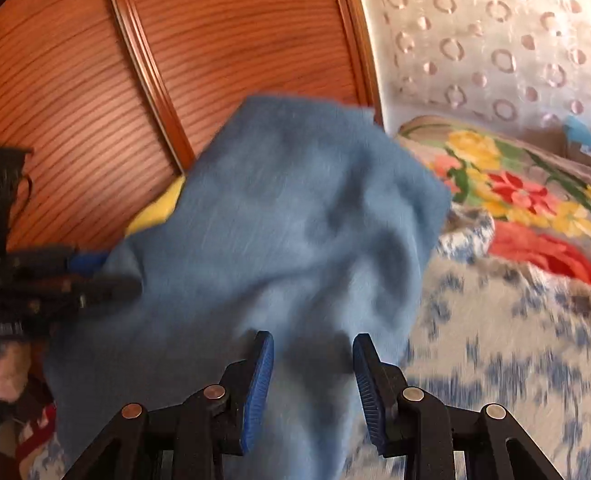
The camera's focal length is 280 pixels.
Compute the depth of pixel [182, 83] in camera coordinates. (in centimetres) 52.7 cm
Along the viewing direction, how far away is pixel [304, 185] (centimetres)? 16.5 cm
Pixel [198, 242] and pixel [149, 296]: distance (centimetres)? 4.4 cm
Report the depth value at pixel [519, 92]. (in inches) 41.0 in
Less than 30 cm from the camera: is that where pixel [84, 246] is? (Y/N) N
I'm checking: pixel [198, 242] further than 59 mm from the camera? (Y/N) Y
